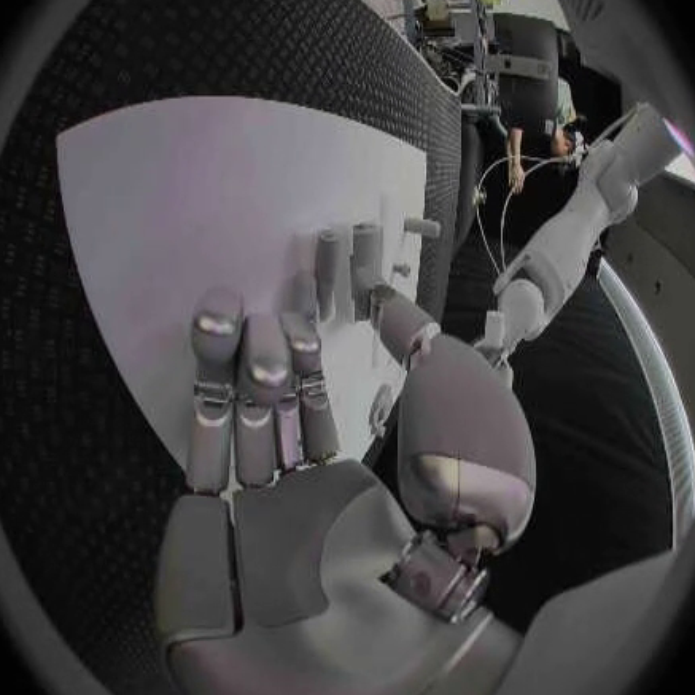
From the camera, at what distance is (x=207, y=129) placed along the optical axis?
0.203 feet

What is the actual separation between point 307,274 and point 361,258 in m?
0.039

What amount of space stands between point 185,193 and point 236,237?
31mm

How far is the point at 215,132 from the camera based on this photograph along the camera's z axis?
0.214 feet

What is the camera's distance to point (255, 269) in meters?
0.106

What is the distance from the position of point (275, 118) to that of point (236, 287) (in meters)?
0.078

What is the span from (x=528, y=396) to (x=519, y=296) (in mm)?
933

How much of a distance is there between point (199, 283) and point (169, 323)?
2.1 cm

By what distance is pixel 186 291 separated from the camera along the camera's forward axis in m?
0.079

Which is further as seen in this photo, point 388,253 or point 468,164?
point 468,164

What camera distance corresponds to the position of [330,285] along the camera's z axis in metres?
0.145

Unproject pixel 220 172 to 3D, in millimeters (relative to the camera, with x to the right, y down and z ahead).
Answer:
(-58, -64, 74)

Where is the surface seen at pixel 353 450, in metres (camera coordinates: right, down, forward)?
(0.010, 0.125, 0.308)

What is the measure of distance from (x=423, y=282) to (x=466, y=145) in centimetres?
102.4

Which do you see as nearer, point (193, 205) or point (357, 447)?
point (193, 205)

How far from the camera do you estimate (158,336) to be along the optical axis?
72mm

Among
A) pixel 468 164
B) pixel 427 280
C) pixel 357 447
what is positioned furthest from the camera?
pixel 468 164

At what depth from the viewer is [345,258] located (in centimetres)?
16.7

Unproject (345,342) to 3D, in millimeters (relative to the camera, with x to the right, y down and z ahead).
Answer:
(-1, -4, 203)

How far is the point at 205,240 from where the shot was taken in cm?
8.0

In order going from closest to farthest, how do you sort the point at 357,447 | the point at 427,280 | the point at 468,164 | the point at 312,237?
the point at 312,237 < the point at 357,447 < the point at 427,280 < the point at 468,164

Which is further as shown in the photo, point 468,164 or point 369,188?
point 468,164

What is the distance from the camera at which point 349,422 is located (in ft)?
0.861
